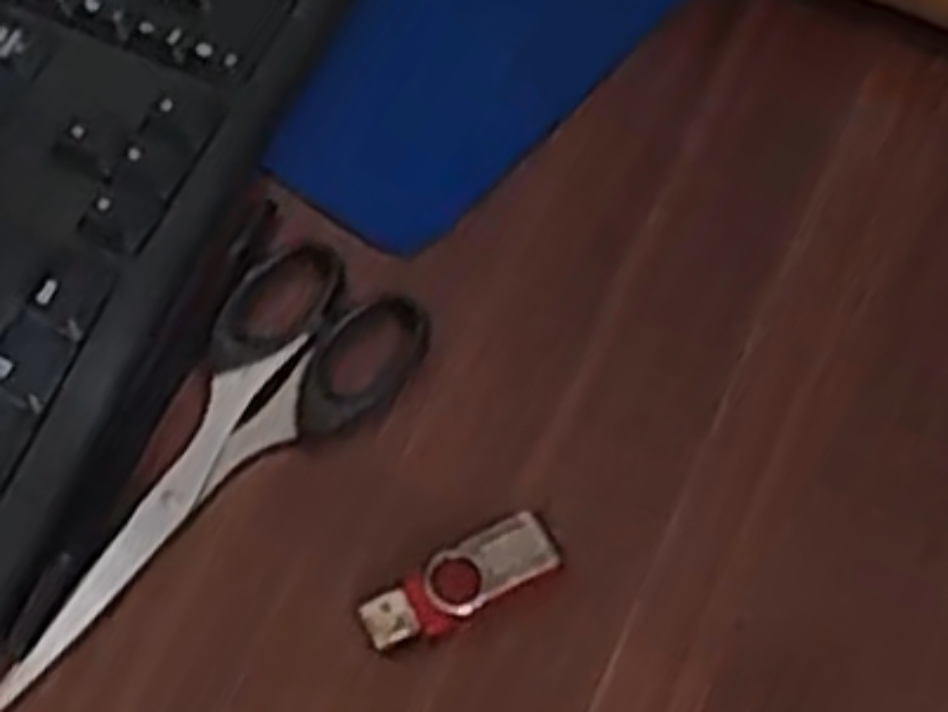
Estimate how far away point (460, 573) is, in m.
0.404
